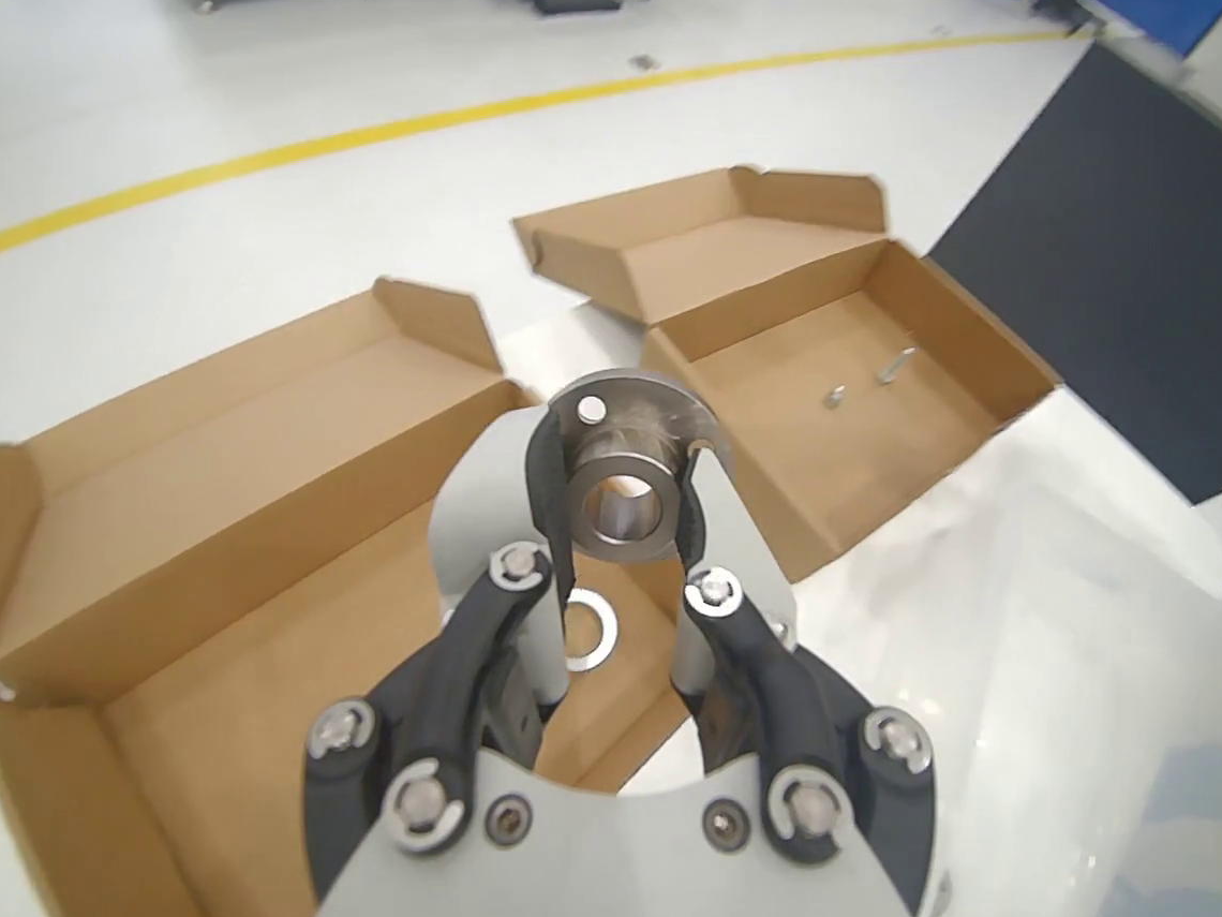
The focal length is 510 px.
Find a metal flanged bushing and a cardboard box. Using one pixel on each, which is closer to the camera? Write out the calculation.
Metal flanged bushing: at (630, 427), depth ~ 12.6 cm
Cardboard box: at (774, 290), depth ~ 45.8 cm
Compare the depths: 12.6 < 45.8
Closer: metal flanged bushing
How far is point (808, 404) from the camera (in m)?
0.463
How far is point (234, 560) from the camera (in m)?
0.278
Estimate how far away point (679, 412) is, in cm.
12.6
